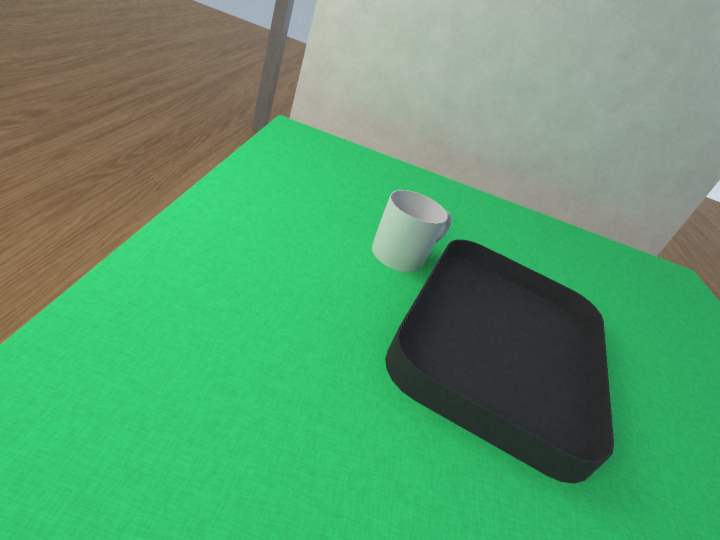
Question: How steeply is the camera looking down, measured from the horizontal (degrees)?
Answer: Approximately 33 deg.

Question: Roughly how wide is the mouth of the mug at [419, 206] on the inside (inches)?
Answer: Approximately 3.1 in.

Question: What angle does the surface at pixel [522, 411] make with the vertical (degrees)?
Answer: Approximately 90 deg.

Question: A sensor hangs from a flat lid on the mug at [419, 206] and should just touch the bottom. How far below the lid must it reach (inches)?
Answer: Approximately 3.1 in.

